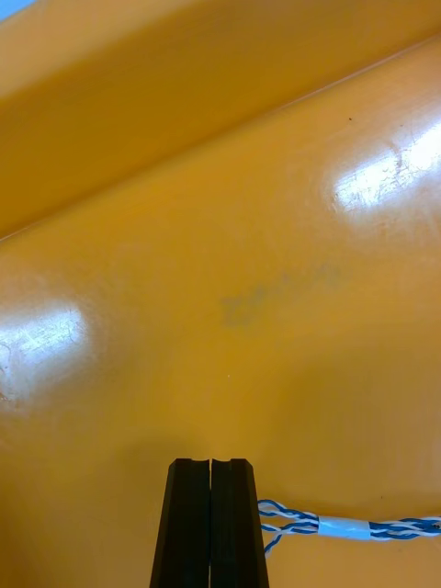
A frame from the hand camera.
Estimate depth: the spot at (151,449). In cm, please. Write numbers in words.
fifteen centimetres
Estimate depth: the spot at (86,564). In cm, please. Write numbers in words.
fifteen centimetres
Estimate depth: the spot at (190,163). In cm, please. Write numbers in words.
fourteen centimetres
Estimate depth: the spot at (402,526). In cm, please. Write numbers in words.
fourteen centimetres
